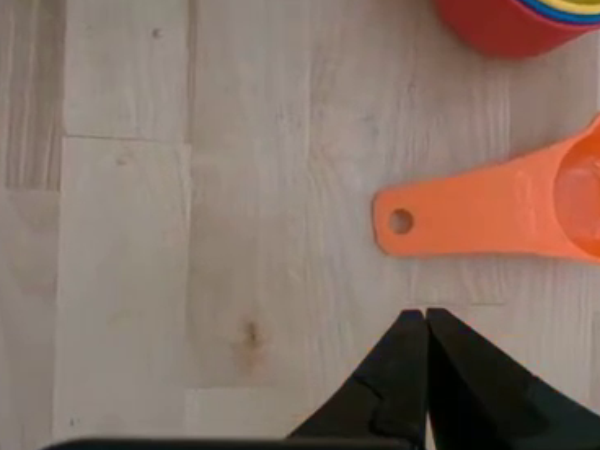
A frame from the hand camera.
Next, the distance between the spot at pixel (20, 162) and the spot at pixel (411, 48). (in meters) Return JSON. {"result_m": 0.163}
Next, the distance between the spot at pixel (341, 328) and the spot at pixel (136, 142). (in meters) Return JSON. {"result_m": 0.111}
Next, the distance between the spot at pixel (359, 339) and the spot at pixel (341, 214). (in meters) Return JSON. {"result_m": 0.054}
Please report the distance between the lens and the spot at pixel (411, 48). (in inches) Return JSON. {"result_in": 9.0}
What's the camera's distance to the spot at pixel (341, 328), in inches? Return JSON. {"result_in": 8.7}
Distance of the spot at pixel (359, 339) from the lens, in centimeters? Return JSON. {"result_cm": 22.3}
